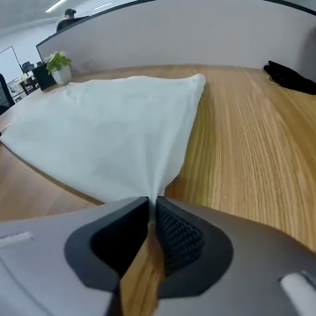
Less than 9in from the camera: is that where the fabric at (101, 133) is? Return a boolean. True
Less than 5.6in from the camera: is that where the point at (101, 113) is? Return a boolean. False
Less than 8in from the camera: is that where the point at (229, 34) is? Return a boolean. False
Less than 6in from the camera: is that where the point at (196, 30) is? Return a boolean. False
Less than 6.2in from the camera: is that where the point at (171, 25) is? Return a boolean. False
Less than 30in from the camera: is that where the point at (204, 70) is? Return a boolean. True
